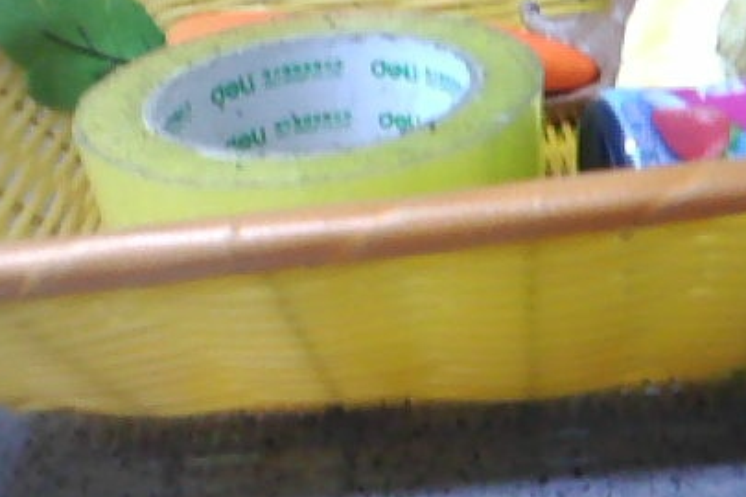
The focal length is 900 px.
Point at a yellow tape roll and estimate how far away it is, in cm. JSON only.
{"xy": [360, 105], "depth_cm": 26.4}
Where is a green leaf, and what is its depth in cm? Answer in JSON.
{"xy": [8, 13], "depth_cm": 28.3}
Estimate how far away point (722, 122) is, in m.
0.20
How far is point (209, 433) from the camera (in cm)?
22.5
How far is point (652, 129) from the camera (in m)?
0.20
